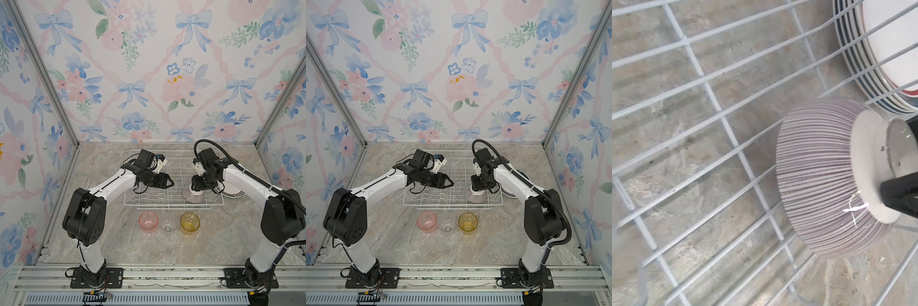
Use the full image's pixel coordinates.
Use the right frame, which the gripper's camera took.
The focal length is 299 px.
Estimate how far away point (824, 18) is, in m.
0.31
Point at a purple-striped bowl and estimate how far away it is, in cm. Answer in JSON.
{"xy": [818, 176], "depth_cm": 17.6}
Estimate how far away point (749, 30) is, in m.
0.26
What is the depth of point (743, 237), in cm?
23.7
